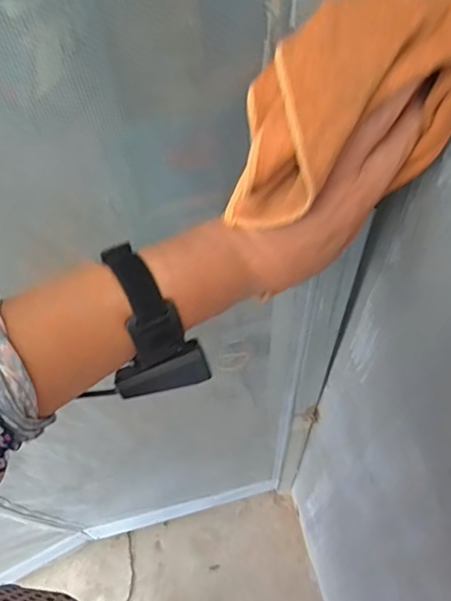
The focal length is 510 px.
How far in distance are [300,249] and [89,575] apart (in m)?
1.175

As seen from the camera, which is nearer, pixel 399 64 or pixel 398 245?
pixel 399 64

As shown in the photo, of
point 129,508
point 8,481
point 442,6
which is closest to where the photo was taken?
point 442,6

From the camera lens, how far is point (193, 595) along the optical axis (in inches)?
44.68

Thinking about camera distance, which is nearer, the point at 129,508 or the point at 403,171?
the point at 403,171

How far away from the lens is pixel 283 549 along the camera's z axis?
1.184m

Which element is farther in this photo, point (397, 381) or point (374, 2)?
point (397, 381)

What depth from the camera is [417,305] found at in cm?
42.8

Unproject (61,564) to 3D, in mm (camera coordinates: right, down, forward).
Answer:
(-419, 676, 1188)

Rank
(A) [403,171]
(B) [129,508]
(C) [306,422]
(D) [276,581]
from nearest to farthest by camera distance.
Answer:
(A) [403,171] < (C) [306,422] < (B) [129,508] < (D) [276,581]

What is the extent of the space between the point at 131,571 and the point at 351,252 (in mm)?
1051

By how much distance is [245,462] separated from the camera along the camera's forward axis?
0.988 m

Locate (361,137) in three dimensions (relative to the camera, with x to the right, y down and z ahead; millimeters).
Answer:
(79, -93, 321)

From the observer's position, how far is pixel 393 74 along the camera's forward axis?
28.9cm

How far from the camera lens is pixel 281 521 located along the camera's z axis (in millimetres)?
1217

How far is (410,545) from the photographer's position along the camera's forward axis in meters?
0.551

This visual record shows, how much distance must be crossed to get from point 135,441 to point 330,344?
319mm

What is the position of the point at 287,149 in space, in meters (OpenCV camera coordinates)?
(0.034, -0.083, 0.304)

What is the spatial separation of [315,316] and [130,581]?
962mm

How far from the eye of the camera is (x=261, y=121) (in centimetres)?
30.9

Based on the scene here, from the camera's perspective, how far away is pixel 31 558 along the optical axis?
103.2 cm

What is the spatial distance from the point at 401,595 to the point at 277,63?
61.0 centimetres

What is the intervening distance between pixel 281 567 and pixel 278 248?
1068 millimetres
